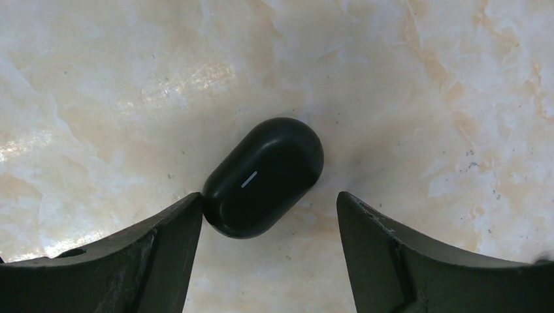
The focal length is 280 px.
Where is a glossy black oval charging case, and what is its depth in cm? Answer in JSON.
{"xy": [264, 176], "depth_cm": 12.6}
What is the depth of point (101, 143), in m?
0.140
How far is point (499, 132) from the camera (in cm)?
14.9
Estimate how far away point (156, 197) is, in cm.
15.0
